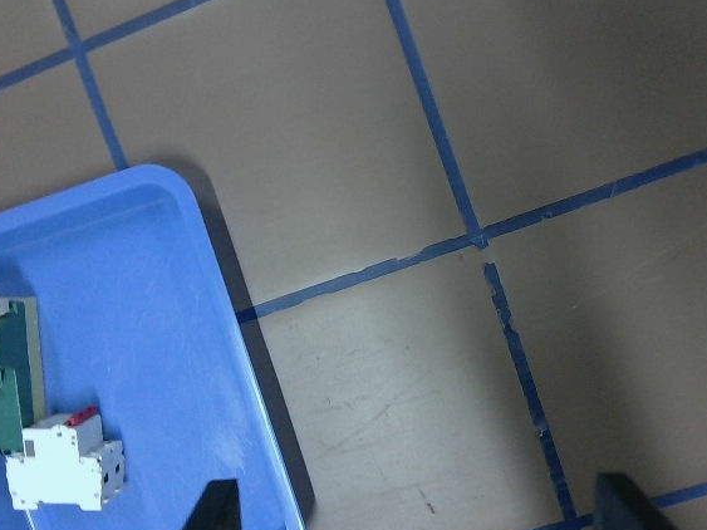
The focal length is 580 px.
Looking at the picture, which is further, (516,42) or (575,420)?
(575,420)

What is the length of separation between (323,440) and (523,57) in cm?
32.7

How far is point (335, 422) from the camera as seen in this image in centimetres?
46.0

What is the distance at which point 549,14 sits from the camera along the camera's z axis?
0.412m

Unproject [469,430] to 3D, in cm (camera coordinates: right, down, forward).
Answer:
(9.1, 13.0, 45.2)

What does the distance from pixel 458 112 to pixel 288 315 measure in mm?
200

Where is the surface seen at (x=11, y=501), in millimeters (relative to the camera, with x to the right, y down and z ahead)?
(-276, 192, 471)

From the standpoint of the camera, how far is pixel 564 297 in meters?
0.434

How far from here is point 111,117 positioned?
444mm

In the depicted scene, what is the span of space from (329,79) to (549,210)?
189mm

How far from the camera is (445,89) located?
0.424 meters

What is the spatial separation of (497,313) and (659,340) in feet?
0.406

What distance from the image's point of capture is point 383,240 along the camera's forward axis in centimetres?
44.0

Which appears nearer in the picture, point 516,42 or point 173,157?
point 516,42

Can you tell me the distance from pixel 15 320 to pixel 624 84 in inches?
18.90

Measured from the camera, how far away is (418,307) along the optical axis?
1.457 feet

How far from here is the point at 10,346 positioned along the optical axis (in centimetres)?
43.5

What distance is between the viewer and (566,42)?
413 millimetres

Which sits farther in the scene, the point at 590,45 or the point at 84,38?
the point at 84,38

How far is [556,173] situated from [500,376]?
0.158 meters

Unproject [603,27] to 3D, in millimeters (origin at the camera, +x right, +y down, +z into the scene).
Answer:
(177, -169, 410)
